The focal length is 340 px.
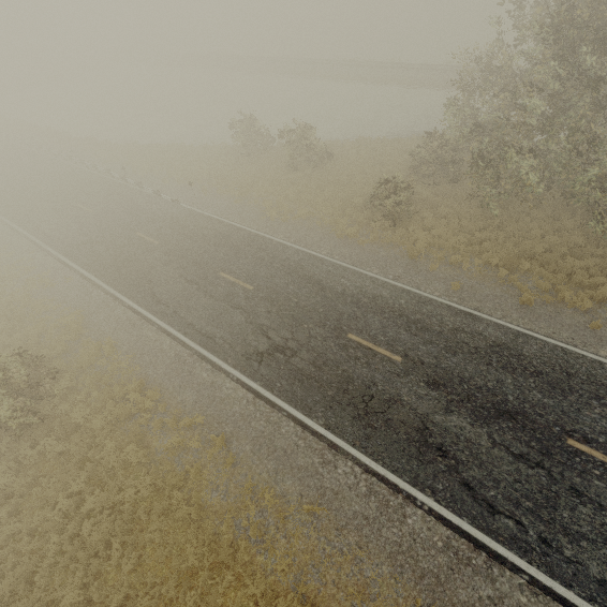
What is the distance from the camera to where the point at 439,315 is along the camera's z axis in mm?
13587

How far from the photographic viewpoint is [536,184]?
13361 mm

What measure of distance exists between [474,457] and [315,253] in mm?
11061

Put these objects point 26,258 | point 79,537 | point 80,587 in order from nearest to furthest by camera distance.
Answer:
point 80,587 < point 79,537 < point 26,258

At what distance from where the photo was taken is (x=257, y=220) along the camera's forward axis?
67.1 ft

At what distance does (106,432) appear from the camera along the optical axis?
12223mm

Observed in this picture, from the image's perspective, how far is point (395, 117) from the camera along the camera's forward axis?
1180 inches

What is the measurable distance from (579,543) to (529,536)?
1104mm

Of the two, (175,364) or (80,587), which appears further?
(175,364)

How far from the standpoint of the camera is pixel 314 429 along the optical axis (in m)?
11.2

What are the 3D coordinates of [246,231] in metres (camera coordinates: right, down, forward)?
(-3.24, -4.16, 19.49)

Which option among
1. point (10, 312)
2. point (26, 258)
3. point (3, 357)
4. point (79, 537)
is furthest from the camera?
point (26, 258)

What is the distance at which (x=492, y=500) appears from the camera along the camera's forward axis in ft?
30.1

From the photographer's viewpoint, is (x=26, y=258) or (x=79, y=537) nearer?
(x=79, y=537)

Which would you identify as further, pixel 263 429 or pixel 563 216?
pixel 563 216

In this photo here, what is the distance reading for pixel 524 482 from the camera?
9327 mm

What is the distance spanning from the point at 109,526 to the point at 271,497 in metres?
4.56
